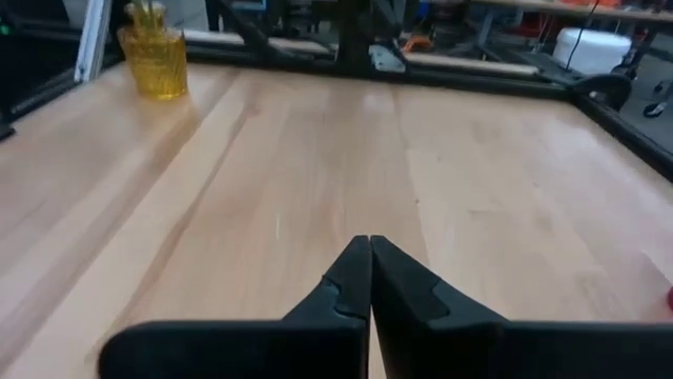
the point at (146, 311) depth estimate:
0.20 meters
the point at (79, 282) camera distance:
0.21 meters
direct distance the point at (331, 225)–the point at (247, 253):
0.07 meters
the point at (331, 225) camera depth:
0.28 meters
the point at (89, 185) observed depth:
0.29 meters
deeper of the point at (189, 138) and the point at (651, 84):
the point at (651, 84)
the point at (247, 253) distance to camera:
0.25 meters
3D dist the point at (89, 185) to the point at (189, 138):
0.11 meters
